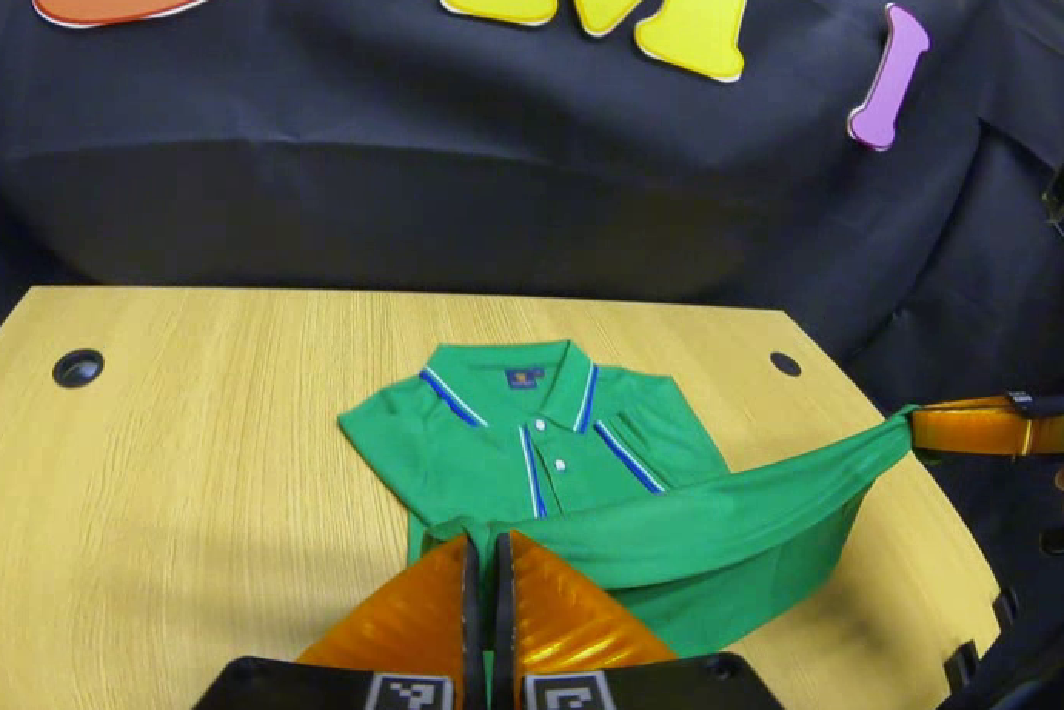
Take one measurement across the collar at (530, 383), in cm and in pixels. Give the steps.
Actual span ~ 16.0 cm
Opposite edges: (422, 377), (594, 387)
Apparent span = sqrt((594 - 422)**2 + (387 - 377)**2) = 172 px
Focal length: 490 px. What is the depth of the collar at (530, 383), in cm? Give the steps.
Distance from the camera = focal length * actual span / apparent span = 490 * 16.0 / 172 = 45.6 cm
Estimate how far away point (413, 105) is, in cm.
38.9
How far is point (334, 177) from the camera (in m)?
0.419
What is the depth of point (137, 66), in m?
0.279
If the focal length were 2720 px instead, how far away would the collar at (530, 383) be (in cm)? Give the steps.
Distance from the camera = focal length * actual span / apparent span = 2720 * 16.0 / 172 = 253.0 cm
